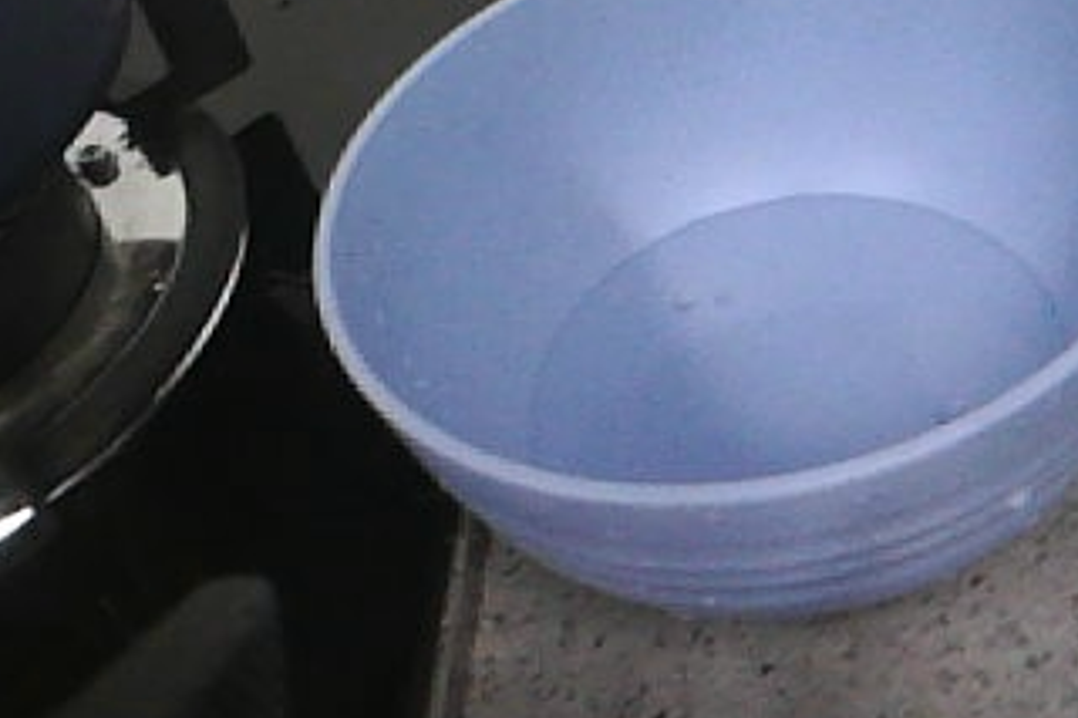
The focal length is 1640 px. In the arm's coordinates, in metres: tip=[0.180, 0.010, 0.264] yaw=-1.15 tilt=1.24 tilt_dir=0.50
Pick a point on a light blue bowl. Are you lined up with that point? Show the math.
Light blue bowl: at (749, 261)
Spot straight below the gripper: below the picture
Offset right in the picture ≈ -0.017 m
Offset up in the picture ≈ 0.190 m
Picture right, in the arm's axes = (cos(yaw), sin(yaw)) = (cos(-1.15), sin(-1.15)) = (0.408, -0.913)
Picture up, in the arm's axes = (-sin(yaw), cos(yaw)) = (0.913, 0.408)
Move = offset right × picture right + offset up × picture up = -0.017 × (0.408, -0.913) + 0.190 × (0.913, 0.408) = (0.167, 0.093) m
Target = tip + move = (0.180, 0.010) + (0.167, 0.093) = (0.347, 0.103) m
Distance to move = √(0.167² + 0.093²) = 0.191 m
Lined up (within 0.02 m)? 0.191 ≥ 0.02, so no
